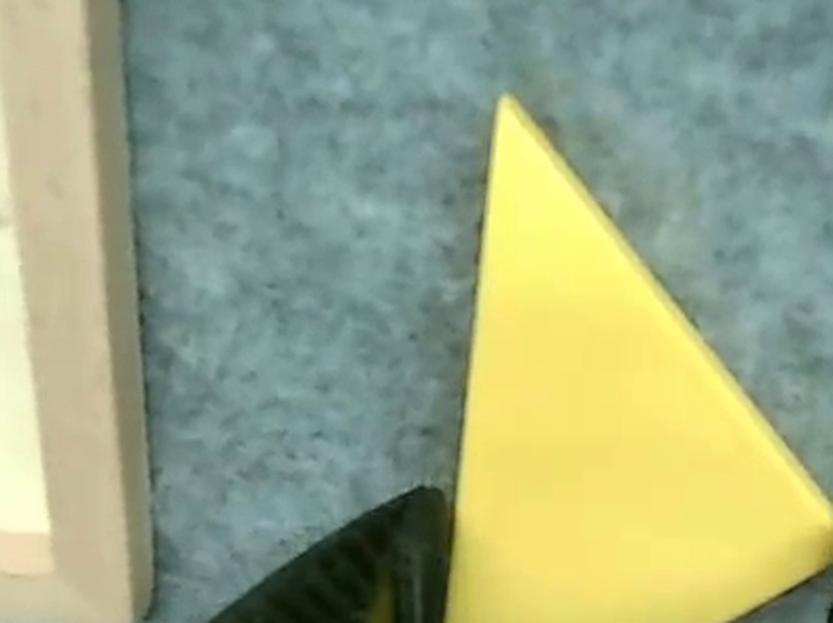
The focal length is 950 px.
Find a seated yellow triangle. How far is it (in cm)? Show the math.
Location: (634, 505)
Endpoints: (462, 437), (804, 471)
Size in pixels = sqrt((804 - 462)^2 + (471 - 437)^2) = 344 px
True size ≈ 3.9 cm
Depth = focal length * true size / size in pixels = 950 * 3.9 / 344 = 10.8 cm
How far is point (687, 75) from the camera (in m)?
0.102
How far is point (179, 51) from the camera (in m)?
0.102
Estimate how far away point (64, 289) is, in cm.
10.5
